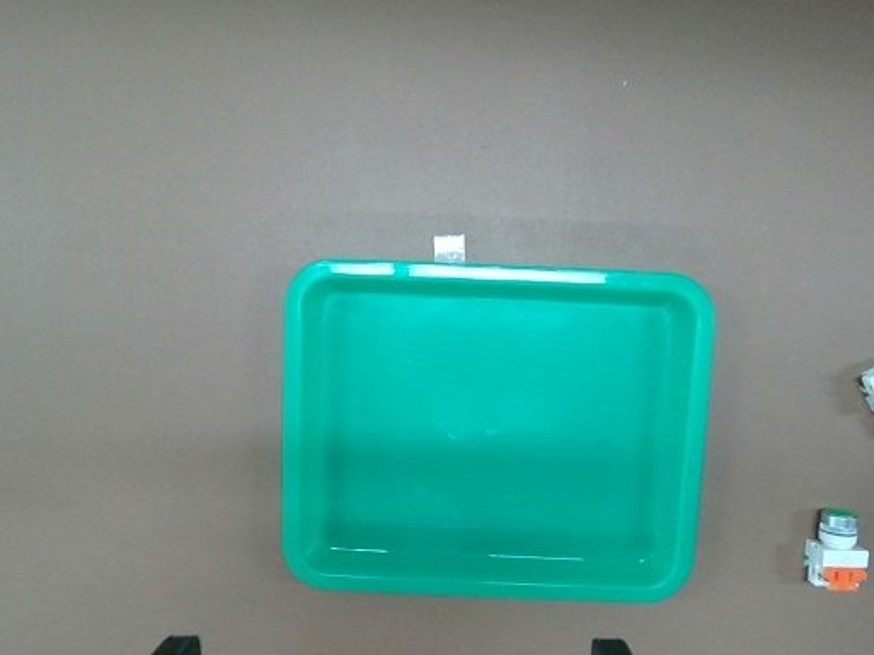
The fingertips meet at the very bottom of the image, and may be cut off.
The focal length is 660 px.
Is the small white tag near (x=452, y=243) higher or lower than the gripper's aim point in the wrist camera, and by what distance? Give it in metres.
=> Up 0.158 m
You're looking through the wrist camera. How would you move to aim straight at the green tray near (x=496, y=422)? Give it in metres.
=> Right 0.056 m, up 0.013 m
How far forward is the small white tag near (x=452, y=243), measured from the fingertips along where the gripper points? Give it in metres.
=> 0.380 m
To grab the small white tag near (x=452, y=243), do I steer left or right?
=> Right
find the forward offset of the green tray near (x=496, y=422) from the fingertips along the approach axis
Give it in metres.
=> 0.384 m
